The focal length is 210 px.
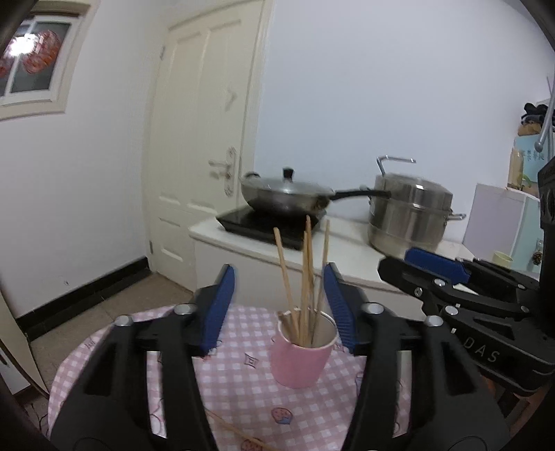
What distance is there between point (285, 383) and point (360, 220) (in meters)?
0.782

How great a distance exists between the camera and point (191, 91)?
106.5 centimetres

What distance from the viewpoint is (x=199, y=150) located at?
3.690ft

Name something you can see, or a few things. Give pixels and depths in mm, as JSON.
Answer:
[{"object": "checked table", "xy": [239, 385], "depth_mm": 234}]

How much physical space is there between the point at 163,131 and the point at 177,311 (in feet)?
4.800

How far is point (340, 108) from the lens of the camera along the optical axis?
32.45 inches

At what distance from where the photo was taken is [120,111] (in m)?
1.050

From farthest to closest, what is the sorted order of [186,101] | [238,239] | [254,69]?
[186,101], [254,69], [238,239]

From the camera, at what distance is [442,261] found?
12.7 centimetres

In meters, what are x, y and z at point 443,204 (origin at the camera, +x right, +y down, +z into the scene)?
(0.466, -0.028, 0.480)

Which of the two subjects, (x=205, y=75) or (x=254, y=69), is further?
(x=205, y=75)

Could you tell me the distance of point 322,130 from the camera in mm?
874

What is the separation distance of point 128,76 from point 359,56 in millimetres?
1475

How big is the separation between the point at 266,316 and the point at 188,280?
4.036 feet

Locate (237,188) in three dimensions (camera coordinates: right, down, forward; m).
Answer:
(-0.213, -0.133, 1.079)

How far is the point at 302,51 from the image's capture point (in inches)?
31.80

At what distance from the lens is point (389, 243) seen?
1.841 ft

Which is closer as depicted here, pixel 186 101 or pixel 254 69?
pixel 254 69
